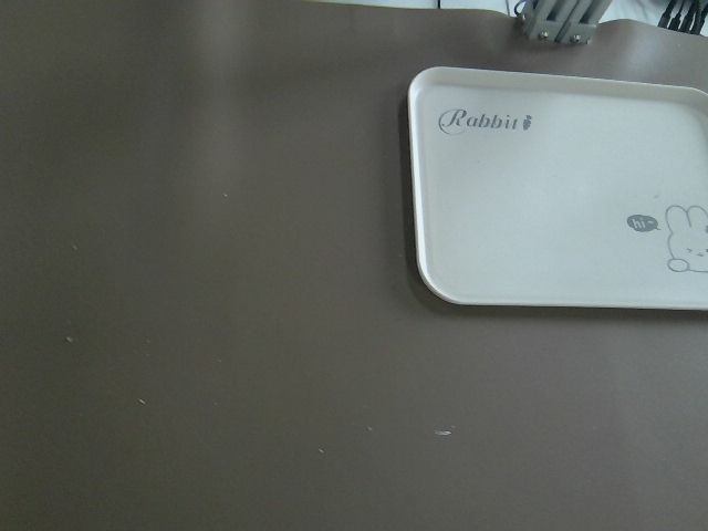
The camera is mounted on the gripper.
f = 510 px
distance from camera to pixel (x=89, y=347)?
A: 63.2 centimetres
B: 40.0 centimetres
B
Using depth, how far is pixel (x=503, y=500) from pixel (x=64, y=438)?
A: 32.2 centimetres
B: 16.5 centimetres
A
How far does the camera sit from pixel (x=408, y=274)?
A: 43.2 centimetres
B: 71.1 centimetres
A
Depth to pixel (x=503, y=500), please.
A: 8.1 centimetres
B: 13.4 centimetres
C: 37.0 centimetres
D: 22.2 centimetres
C
depth of pixel (x=185, y=406)
A: 8.6 centimetres
B: 81.8 centimetres
C: 18.2 centimetres
D: 38.6 centimetres
D
Find the distance between pixel (x=64, y=438) and the camera.
A: 74.3 centimetres
B: 37.5 centimetres
C: 147.4 centimetres
D: 292.2 centimetres
B
I want to know how far pixel (x=37, y=334) is from the camera.
A: 26.6 centimetres
B: 40.3 centimetres
C: 61.1 centimetres
B
